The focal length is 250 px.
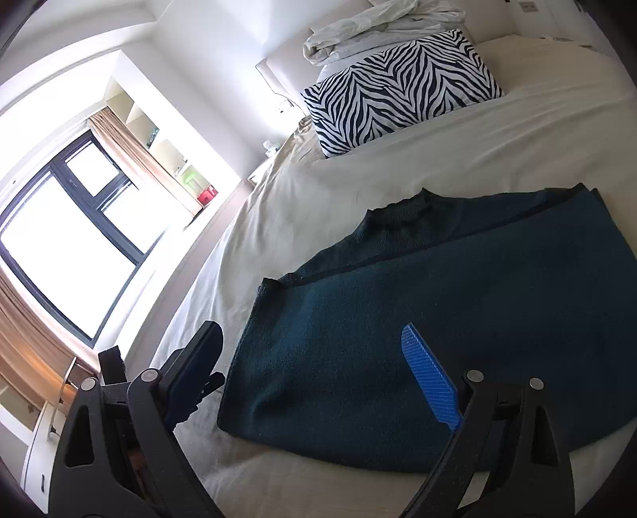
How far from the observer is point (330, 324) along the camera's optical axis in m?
0.284

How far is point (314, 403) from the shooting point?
0.223 meters

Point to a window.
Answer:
[64, 238]

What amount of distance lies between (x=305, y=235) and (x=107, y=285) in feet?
8.174

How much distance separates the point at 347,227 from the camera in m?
0.406

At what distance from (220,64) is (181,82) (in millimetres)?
426

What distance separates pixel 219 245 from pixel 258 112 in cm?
161.5

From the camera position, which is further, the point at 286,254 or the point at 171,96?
the point at 171,96

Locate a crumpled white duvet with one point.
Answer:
(378, 28)

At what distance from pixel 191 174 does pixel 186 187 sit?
184 mm

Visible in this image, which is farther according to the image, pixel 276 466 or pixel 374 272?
pixel 374 272

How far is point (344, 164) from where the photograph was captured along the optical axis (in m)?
0.616

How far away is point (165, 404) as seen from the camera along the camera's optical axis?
0.060 m

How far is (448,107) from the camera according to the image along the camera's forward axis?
48.2cm

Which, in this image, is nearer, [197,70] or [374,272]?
[374,272]

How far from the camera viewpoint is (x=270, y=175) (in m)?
1.036

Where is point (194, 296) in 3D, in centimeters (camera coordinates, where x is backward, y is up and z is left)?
(-64.6, -9.9, 34.2)

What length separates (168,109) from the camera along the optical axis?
61.87 inches

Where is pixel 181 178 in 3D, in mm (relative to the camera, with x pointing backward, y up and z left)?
(-2277, 877, 1427)
